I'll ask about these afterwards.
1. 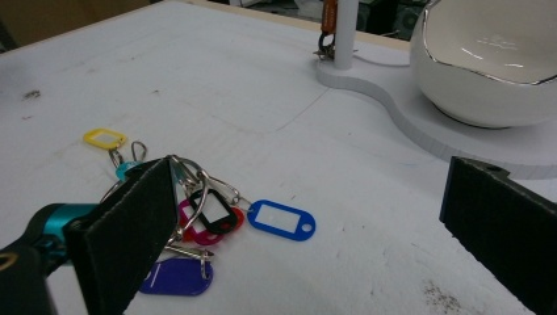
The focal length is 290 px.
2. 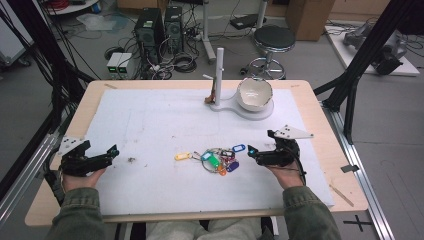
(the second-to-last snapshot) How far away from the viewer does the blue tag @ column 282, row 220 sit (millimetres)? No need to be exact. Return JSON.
{"value_mm": 196}
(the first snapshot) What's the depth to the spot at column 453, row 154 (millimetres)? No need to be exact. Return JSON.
{"value_mm": 222}
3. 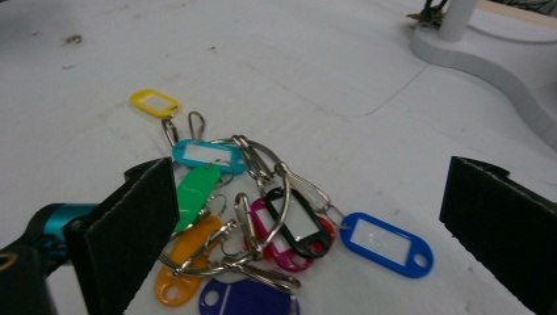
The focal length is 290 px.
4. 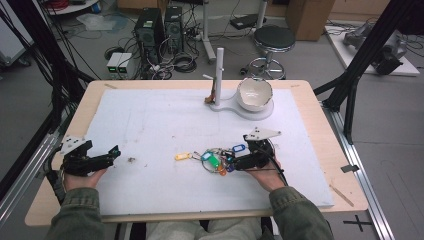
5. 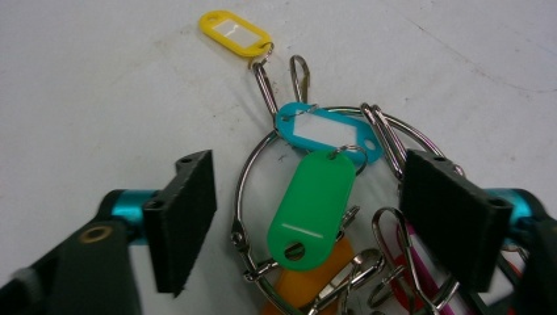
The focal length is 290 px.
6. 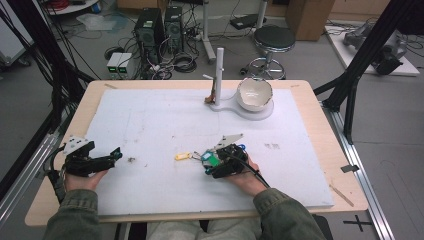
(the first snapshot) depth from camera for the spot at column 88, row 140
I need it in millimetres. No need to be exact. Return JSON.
{"value_mm": 267}
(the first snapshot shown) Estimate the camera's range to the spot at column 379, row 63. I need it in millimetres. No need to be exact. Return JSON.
{"value_mm": 320}
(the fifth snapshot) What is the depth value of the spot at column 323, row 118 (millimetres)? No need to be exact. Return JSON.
{"value_mm": 120}
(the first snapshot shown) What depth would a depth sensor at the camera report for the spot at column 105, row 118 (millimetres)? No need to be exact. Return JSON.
{"value_mm": 298}
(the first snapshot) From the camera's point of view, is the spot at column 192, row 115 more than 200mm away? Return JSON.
{"value": true}
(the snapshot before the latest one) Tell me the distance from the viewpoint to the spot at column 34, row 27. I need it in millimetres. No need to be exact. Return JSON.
{"value_mm": 170}
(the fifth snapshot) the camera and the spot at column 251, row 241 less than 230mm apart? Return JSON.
{"value": true}
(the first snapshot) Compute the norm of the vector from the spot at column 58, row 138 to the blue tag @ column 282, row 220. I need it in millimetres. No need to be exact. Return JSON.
{"value_mm": 242}
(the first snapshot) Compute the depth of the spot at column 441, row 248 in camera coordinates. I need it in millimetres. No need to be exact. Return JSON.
{"value_mm": 176}
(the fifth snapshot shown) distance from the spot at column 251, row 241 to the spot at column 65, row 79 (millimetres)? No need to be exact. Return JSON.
{"value_mm": 133}
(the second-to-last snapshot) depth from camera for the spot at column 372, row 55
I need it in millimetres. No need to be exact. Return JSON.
{"value_mm": 150}
